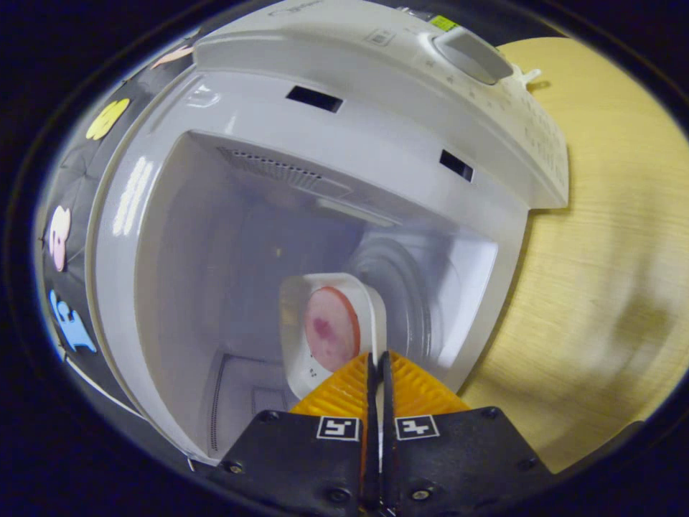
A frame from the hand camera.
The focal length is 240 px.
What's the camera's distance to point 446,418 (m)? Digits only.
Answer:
0.06
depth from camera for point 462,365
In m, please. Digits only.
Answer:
0.13
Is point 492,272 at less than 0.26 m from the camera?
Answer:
yes
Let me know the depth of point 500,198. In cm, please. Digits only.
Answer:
11
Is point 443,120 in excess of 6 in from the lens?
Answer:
no
